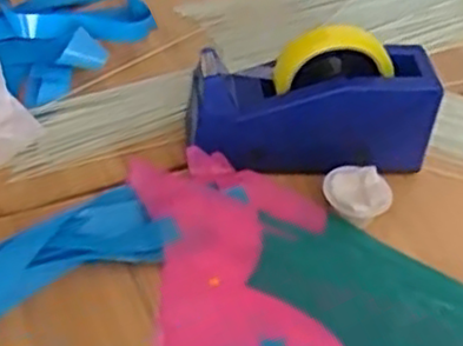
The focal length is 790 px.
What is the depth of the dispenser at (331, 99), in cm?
67.7
